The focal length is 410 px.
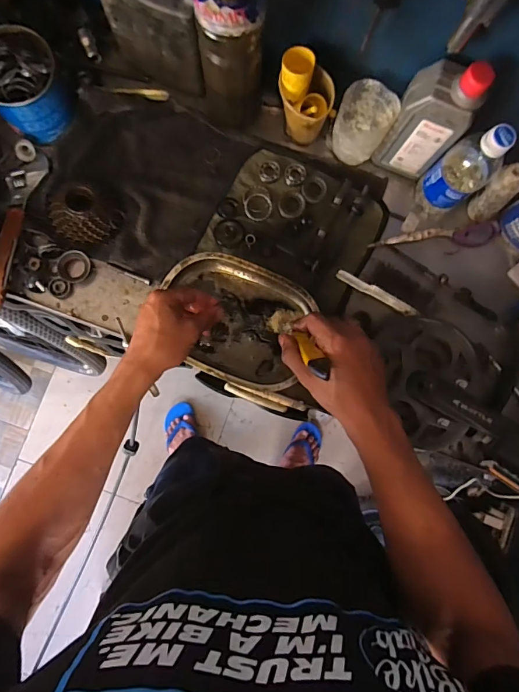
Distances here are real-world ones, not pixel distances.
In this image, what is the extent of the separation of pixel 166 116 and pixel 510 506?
1.245 meters

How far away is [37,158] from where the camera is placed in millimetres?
581

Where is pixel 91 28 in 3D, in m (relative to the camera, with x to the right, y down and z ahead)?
(-0.239, -0.451, 0.591)

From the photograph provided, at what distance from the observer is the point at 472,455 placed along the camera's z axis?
22.78 inches

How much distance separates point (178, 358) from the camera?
0.454 metres

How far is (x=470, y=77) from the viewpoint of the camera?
1.483 feet

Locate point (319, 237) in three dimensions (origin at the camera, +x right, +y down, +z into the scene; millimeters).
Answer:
(86, -156, 599)

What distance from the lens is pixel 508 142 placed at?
0.465 m

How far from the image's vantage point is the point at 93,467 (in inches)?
16.01

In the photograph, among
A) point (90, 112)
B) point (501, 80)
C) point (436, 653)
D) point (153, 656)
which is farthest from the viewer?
point (90, 112)

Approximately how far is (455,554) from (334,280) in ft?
1.205

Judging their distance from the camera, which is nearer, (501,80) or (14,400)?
(501,80)

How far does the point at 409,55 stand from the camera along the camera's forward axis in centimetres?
50.5

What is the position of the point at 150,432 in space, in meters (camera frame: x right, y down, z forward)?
(-0.364, 0.288, 1.378)

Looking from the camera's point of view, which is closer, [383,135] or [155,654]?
[155,654]

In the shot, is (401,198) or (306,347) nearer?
(306,347)

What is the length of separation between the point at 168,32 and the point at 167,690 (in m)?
0.627

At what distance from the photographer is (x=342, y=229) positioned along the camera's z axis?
1.984 ft

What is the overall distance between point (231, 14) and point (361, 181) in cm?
27.9

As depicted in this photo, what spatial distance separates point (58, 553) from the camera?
1.259ft

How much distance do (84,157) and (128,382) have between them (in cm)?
36.8

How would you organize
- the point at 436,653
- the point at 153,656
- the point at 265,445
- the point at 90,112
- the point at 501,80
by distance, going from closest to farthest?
1. the point at 153,656
2. the point at 436,653
3. the point at 501,80
4. the point at 90,112
5. the point at 265,445

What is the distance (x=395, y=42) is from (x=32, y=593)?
27.10 inches
